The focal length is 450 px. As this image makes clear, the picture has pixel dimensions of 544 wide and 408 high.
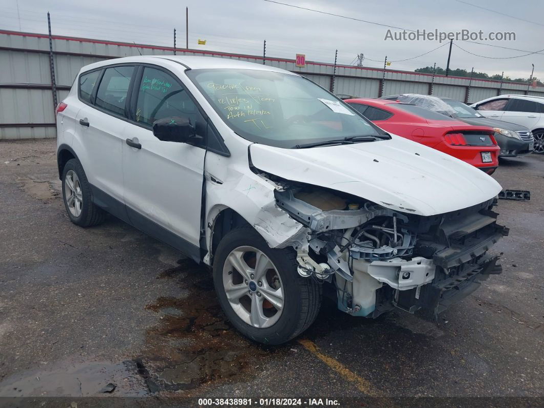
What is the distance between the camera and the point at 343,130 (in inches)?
144

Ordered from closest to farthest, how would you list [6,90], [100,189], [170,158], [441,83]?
[170,158] < [100,189] < [6,90] < [441,83]

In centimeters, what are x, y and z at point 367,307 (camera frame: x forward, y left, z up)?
(264, -57, -61)

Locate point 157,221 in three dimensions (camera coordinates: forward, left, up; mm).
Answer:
(3654, 937, -143)

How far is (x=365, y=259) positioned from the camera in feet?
8.28

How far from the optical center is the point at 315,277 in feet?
8.48

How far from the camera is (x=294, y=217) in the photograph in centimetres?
260

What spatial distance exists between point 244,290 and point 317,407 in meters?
0.88

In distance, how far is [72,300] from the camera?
11.5 ft

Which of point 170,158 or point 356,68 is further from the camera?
point 356,68

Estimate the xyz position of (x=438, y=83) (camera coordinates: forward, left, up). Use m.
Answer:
(21.16, -7.89, 5.73)

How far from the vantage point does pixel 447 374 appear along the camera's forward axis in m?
2.78

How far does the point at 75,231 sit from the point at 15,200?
169cm

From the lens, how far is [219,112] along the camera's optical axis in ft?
10.5

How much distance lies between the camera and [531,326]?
11.2 feet

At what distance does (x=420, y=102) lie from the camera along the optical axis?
9812 mm

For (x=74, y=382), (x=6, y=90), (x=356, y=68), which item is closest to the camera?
(x=74, y=382)

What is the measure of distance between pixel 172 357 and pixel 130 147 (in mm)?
1845

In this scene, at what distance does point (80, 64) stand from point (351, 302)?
11.9 meters

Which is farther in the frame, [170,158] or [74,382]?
[170,158]

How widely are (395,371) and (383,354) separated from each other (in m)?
0.18

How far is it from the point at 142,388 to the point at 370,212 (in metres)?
1.67

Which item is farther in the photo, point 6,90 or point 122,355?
point 6,90
